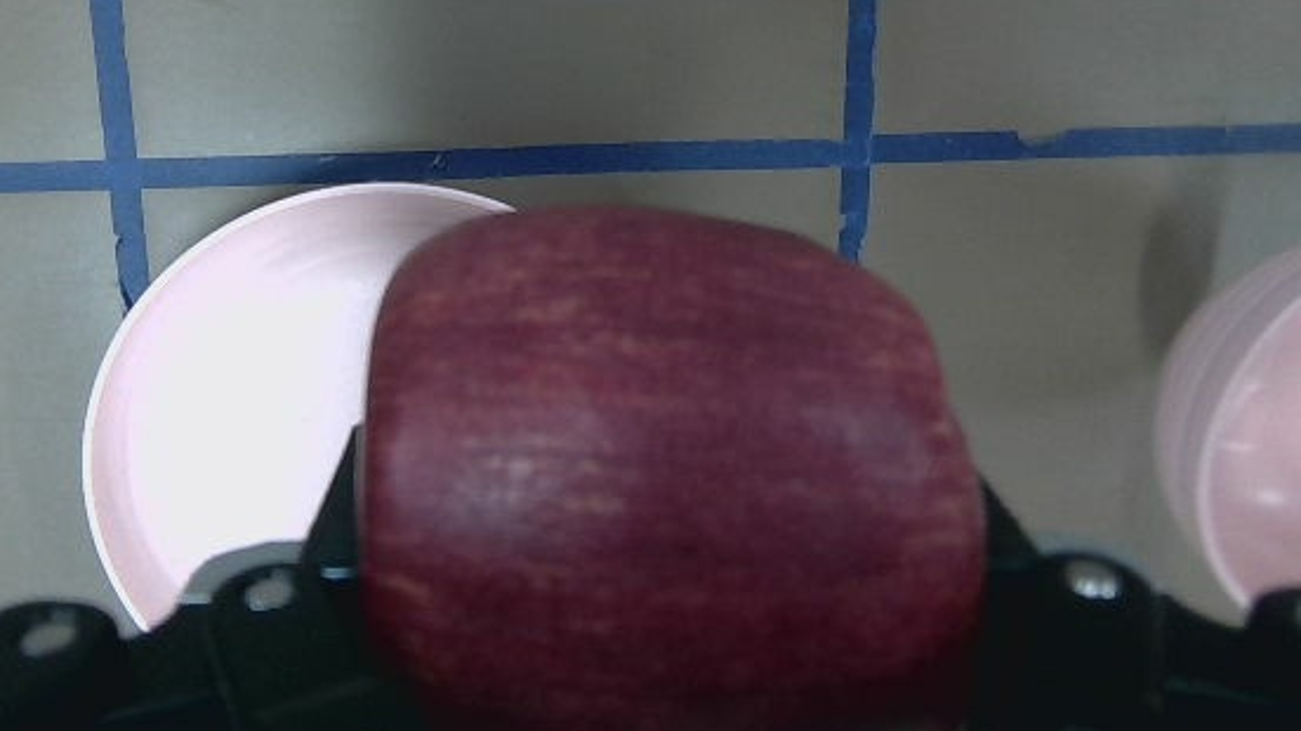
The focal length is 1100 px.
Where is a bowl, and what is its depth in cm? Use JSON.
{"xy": [225, 409], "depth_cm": 37.2}
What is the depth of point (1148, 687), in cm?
9.1
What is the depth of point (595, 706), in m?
0.110
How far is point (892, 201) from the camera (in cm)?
37.5
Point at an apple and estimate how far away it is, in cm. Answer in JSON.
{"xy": [675, 522], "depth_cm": 11.4}
